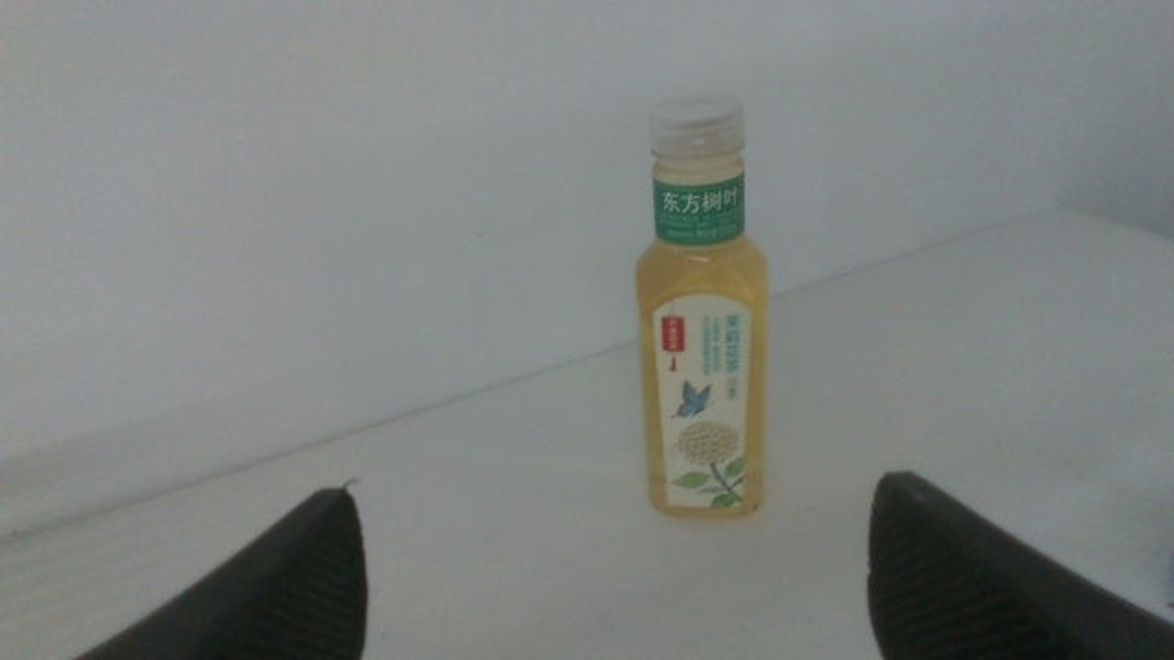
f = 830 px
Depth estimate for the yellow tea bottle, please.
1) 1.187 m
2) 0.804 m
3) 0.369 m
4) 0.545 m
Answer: 3
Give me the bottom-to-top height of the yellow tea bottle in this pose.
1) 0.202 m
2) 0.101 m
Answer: 1
